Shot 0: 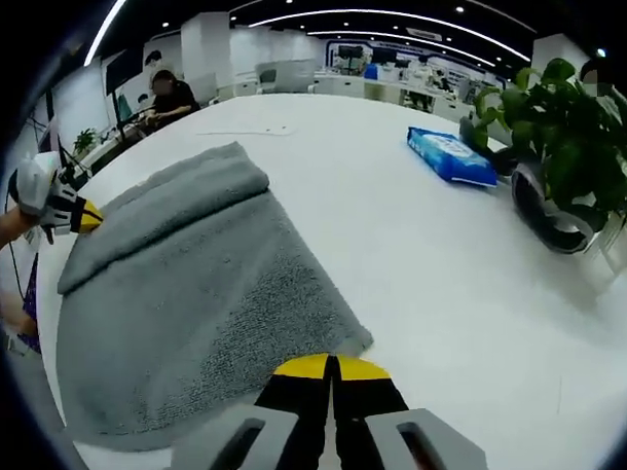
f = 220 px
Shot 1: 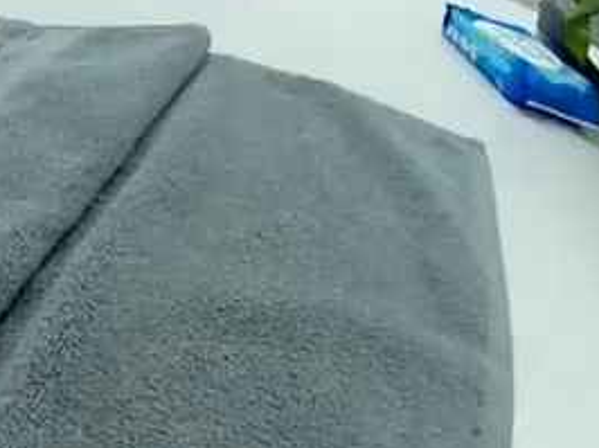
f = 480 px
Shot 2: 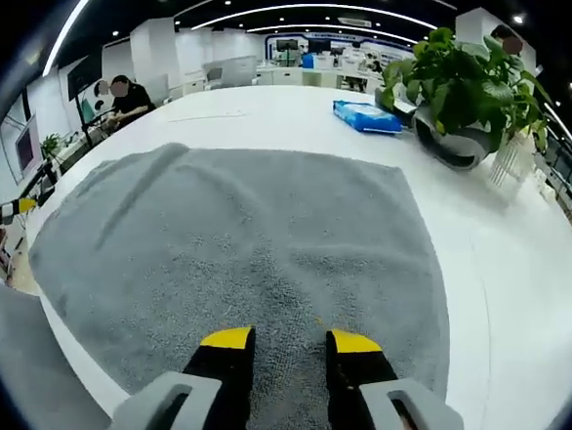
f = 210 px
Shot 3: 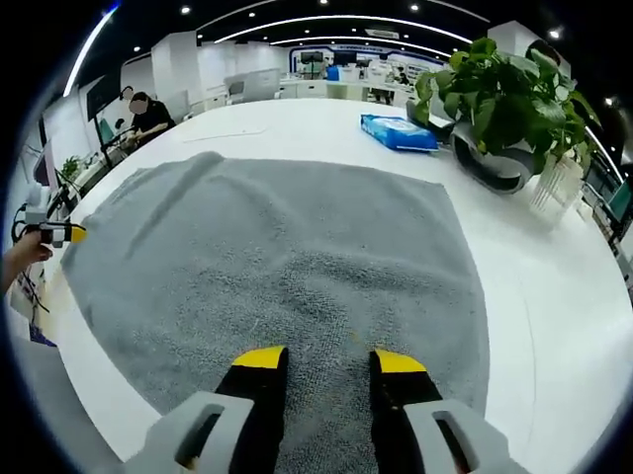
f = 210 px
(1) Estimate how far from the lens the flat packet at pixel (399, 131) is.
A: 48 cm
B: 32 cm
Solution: B
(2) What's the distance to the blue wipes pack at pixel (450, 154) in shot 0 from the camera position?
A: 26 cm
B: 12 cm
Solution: A
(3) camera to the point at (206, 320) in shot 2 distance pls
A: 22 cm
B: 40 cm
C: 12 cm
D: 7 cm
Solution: C
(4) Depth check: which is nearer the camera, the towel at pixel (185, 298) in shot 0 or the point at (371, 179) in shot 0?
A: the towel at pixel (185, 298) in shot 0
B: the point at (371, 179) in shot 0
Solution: A
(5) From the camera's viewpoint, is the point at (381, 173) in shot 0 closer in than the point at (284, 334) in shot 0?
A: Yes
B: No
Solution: B
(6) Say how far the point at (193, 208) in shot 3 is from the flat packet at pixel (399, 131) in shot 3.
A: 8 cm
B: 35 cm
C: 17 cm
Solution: B
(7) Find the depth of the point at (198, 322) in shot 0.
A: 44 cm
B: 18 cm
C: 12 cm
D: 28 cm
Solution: C
